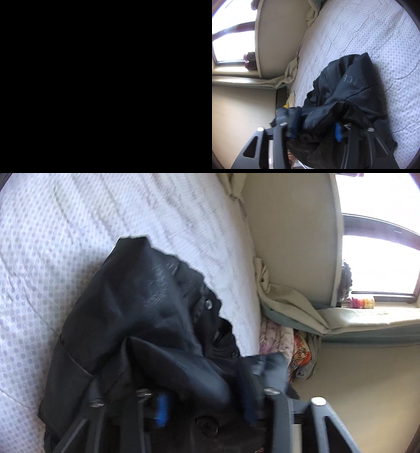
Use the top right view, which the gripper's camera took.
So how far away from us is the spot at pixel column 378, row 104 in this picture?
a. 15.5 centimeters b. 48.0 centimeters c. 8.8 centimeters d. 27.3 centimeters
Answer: c
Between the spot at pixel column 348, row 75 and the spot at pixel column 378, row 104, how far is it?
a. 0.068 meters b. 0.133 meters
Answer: a
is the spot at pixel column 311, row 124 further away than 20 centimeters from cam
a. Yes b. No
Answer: b
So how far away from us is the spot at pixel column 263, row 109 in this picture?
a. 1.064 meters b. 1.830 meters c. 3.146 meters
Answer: a
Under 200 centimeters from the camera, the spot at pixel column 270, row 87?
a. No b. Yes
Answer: b
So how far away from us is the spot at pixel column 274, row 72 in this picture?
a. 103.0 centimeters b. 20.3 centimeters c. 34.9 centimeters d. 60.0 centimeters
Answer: a
